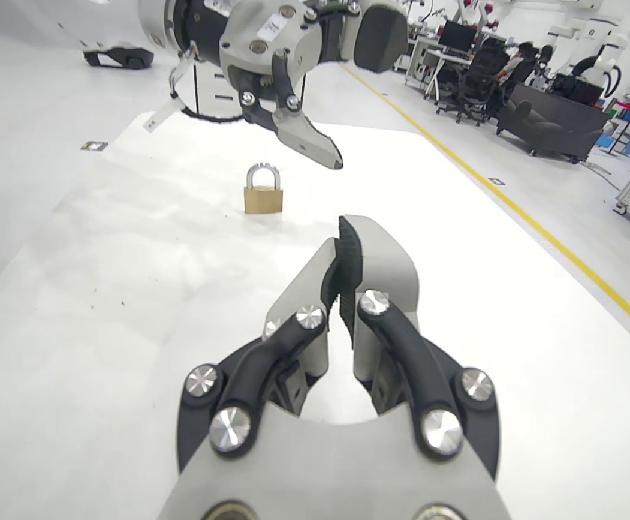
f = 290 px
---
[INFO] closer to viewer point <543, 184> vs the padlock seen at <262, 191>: The padlock seen at <262, 191>
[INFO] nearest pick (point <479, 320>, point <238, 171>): Point <479, 320>
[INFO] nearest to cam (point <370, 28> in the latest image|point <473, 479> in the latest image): Point <473, 479> in the latest image
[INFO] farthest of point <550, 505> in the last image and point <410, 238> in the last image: Point <410, 238> in the last image
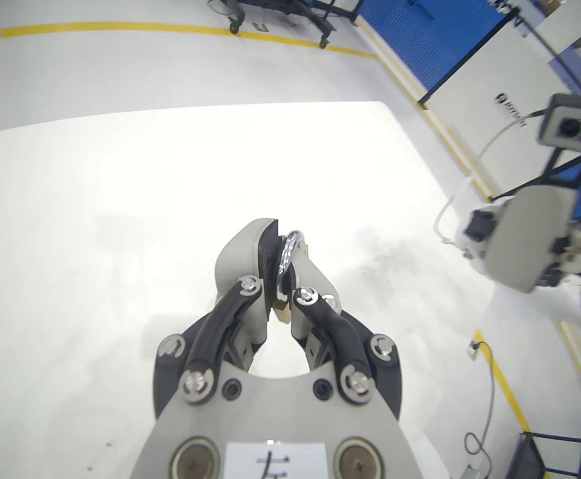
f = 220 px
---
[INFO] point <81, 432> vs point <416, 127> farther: Point <416, 127>
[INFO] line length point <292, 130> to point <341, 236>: 21.2cm
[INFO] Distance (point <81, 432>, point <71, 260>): 15.3cm
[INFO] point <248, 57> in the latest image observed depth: 154.1cm
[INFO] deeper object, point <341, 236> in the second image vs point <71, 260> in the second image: Point <341, 236> in the second image
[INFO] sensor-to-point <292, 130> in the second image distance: 39.3cm
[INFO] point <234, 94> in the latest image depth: 135.9cm
